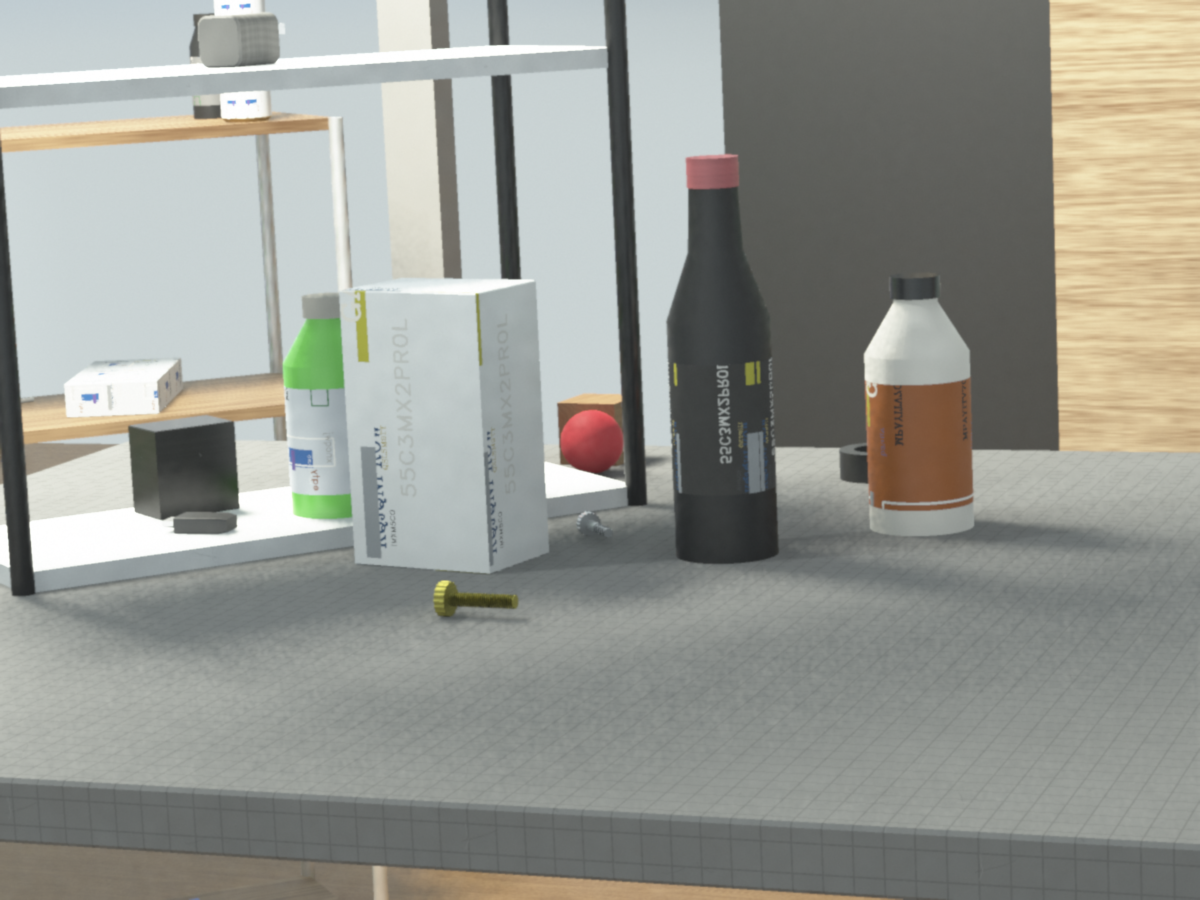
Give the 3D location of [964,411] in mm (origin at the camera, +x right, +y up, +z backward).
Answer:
(216, 23, -1834)

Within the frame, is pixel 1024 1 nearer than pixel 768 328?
No

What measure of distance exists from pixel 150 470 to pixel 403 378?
0.228 metres

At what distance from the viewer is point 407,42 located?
3624 millimetres

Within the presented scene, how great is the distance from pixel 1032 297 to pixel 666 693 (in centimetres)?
263.4

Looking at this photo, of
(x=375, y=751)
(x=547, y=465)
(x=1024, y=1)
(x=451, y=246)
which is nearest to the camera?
(x=375, y=751)

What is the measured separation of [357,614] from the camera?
168.7 cm

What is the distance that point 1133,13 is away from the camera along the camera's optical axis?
3774mm

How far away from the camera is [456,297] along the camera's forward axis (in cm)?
175.8

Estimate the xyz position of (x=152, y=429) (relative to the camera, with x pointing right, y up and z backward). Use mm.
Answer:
(-278, 13, -1930)

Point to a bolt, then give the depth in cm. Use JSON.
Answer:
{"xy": [592, 525], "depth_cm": 186.7}

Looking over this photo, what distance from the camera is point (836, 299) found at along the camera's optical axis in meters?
4.129

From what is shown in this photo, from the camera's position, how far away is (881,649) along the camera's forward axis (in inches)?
60.92

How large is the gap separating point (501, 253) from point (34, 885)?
1.869 meters

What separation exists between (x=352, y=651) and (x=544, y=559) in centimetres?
24.1

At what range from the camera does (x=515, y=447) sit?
1795 mm

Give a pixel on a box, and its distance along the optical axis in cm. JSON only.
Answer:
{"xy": [445, 423], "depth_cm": 177.6}

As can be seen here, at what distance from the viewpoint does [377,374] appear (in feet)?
5.889

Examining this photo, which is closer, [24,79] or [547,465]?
[24,79]
